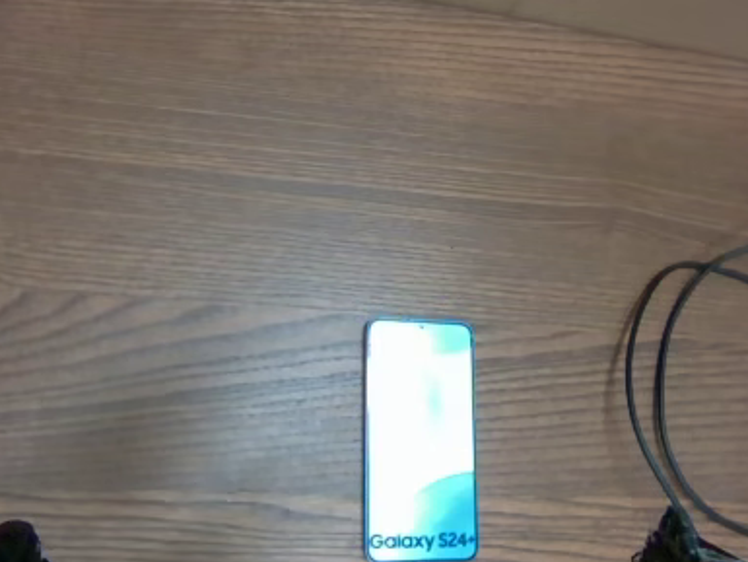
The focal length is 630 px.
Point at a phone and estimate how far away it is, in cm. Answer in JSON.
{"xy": [418, 351], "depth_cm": 42.6}
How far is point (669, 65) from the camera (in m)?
0.53
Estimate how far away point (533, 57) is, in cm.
50.3
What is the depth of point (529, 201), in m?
0.48
